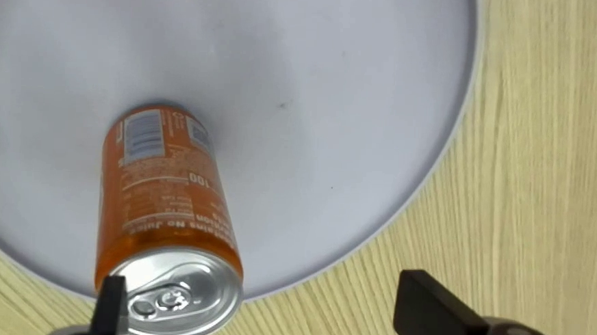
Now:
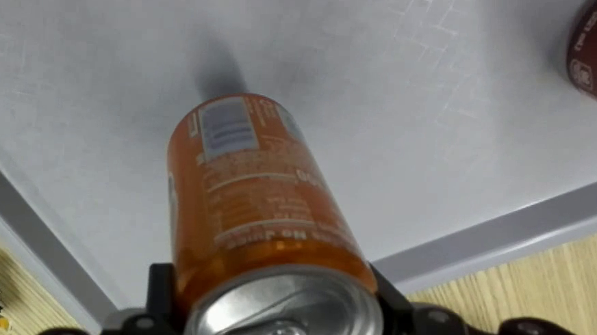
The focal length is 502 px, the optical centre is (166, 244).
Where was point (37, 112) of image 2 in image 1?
out of view
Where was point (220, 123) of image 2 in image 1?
moved
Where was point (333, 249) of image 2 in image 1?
moved
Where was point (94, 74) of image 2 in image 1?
out of view
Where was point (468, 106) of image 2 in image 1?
out of view
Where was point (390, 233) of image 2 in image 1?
out of view
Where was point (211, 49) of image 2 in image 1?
out of view
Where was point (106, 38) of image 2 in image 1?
out of view
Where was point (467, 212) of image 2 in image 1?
out of view
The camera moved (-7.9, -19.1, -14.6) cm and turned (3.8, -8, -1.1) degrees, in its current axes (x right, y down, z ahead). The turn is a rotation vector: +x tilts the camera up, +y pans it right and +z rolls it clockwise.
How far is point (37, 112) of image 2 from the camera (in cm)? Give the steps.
Same point in image 1: out of view, so can't triangulate
Estimated depth ≈ 24.8 cm
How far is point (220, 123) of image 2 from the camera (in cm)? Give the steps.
Same point in image 1: it moved, so can't triangulate
Estimated depth ≈ 17.2 cm
